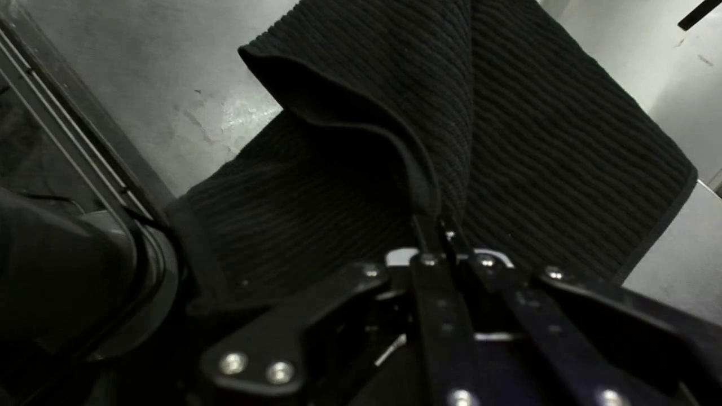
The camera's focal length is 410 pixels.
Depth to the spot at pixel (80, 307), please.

approximately 187 mm

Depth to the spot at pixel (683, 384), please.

approximately 92 mm

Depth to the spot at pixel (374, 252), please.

approximately 265 mm

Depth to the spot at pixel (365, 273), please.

approximately 118 mm

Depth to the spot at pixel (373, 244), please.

approximately 267 mm

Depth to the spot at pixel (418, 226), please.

approximately 156 mm

